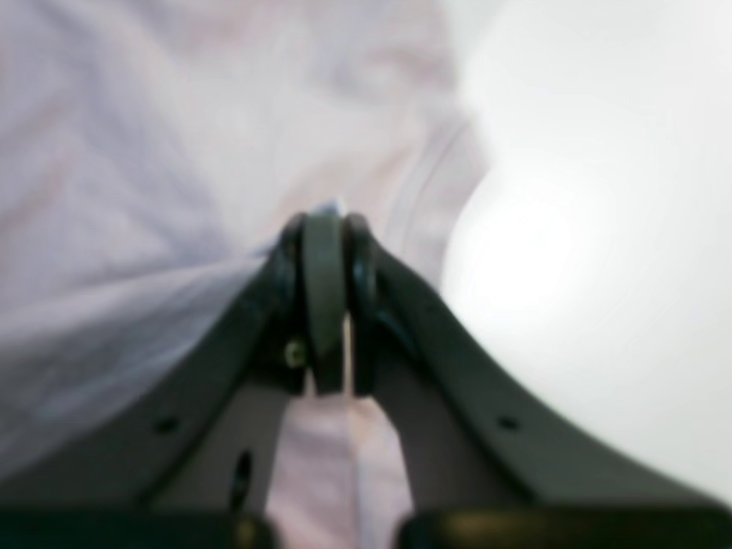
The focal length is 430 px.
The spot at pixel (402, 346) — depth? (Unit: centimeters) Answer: 8.1 centimeters
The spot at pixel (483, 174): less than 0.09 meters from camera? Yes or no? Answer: no
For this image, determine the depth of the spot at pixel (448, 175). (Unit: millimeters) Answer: 197 millimeters
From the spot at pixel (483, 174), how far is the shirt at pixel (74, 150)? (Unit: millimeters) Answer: 175 millimeters
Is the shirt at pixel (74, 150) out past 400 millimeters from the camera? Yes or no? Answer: no
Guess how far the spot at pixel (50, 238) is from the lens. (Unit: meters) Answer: 0.165 meters
